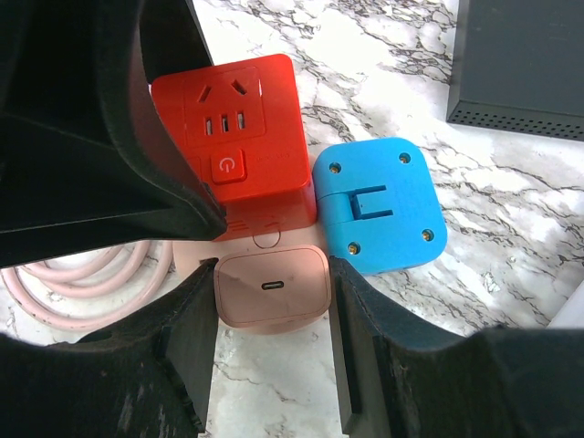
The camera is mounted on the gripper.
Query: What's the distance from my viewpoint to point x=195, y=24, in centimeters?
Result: Around 12.9 cm.
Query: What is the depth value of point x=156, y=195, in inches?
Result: Maybe 3.8 in.
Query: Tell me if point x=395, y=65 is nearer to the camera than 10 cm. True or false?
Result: false
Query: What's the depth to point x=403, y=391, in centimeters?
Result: 5.5 cm or so.
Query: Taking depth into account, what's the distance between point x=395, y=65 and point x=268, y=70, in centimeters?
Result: They're about 13.1 cm apart.
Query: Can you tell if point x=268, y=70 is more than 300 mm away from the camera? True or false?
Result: false
